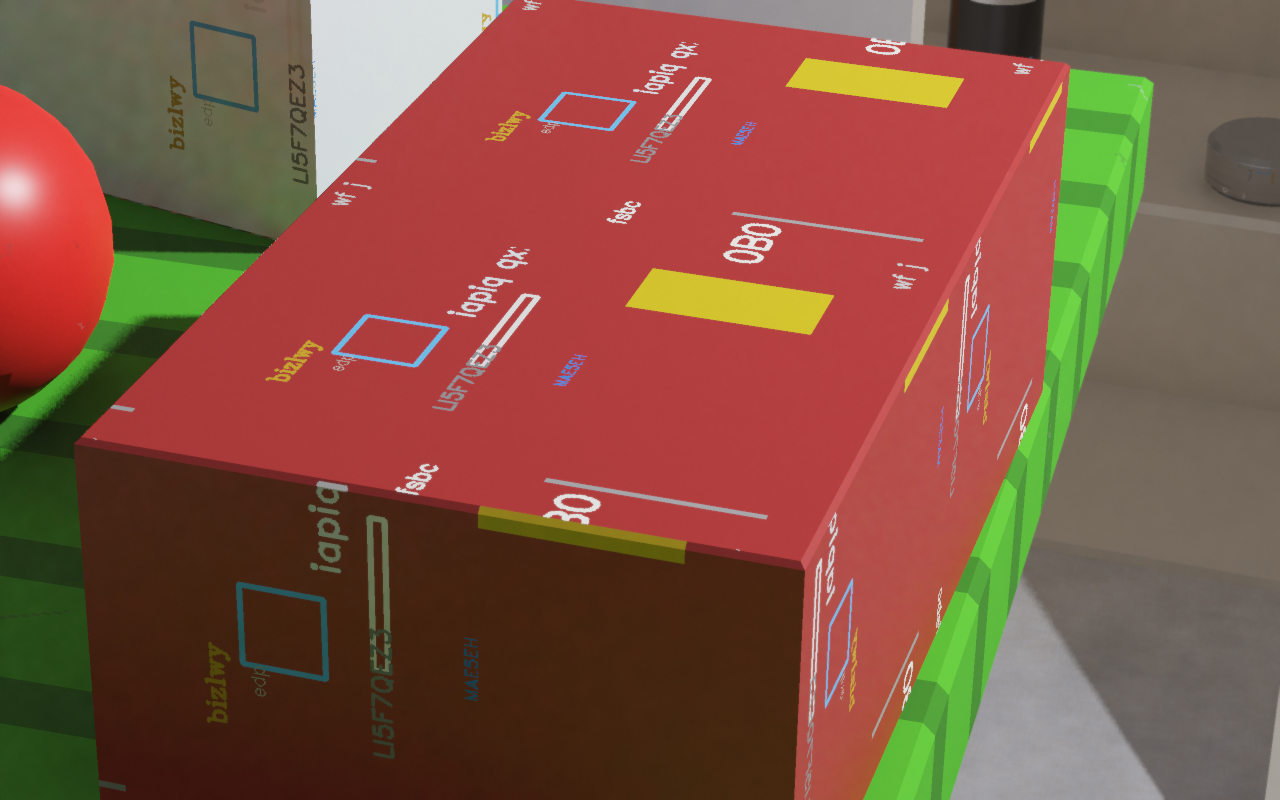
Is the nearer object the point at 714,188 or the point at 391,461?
the point at 391,461

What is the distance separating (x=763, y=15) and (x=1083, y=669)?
0.510 metres

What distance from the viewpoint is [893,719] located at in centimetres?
47.4

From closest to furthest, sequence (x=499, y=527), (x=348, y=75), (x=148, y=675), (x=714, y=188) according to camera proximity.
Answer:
(x=499, y=527) → (x=148, y=675) → (x=714, y=188) → (x=348, y=75)

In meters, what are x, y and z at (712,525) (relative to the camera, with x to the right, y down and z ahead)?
(0.009, 0.016, 0.403)

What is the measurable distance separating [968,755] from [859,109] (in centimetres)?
164.7

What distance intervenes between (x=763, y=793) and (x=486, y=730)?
0.124 ft

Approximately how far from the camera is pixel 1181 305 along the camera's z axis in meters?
2.543

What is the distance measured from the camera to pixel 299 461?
41.6cm

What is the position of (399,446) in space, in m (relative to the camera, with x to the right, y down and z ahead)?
(-0.032, 0.006, 0.420)

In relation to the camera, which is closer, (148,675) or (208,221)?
(148,675)

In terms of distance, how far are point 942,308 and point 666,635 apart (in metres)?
0.080

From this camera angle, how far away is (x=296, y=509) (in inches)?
16.31

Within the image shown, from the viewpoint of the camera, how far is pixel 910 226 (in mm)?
483

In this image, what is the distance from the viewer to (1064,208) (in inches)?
25.41

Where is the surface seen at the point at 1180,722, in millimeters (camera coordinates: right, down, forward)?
(367, 219, 2174)

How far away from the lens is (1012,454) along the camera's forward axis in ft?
1.802

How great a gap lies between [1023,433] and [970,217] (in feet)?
0.265

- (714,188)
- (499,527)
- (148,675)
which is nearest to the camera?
(499,527)

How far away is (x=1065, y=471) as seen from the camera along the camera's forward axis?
8.086 feet

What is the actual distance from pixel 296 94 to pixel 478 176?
11.9 cm

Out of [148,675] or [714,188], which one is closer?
[148,675]

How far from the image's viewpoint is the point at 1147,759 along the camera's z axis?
2134 mm
